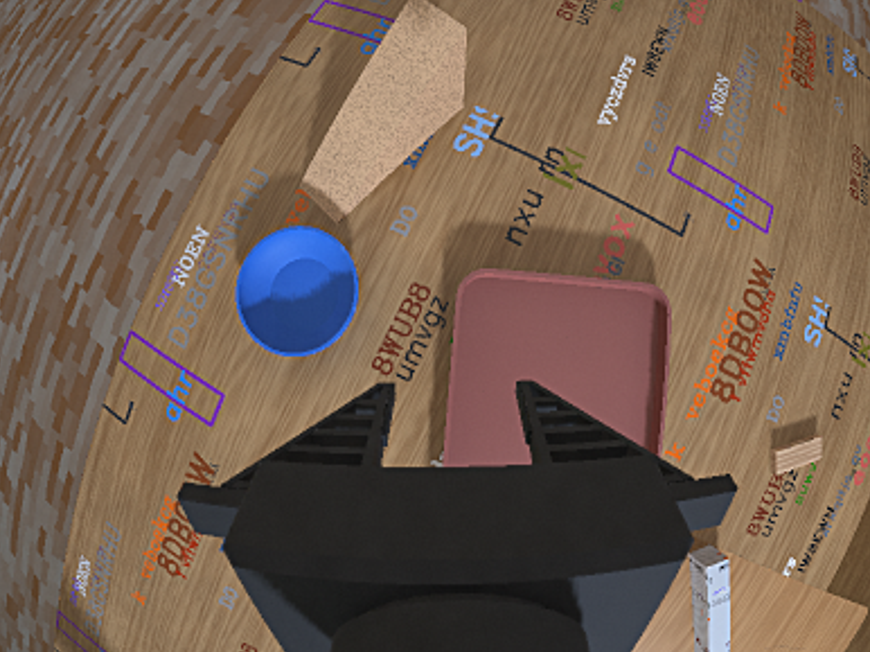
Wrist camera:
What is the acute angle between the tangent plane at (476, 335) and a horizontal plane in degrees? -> 0
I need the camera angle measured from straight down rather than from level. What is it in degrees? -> 4
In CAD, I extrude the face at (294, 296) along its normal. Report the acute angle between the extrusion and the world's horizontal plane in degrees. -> 90
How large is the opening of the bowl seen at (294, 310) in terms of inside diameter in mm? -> 81
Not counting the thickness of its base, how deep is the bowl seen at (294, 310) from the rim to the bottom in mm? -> 19
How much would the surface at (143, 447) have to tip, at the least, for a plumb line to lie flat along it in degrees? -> 90
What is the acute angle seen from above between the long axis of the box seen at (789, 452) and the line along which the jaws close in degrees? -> 5
